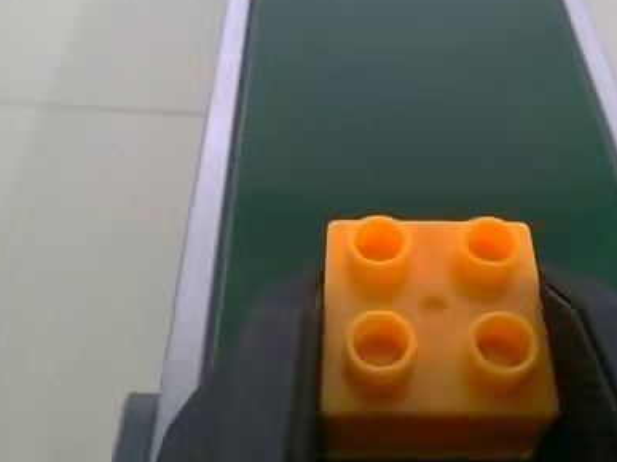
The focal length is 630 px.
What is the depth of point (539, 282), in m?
0.089
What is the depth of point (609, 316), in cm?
7.6
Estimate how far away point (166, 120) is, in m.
0.226
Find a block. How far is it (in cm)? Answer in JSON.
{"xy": [437, 335], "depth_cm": 8.5}
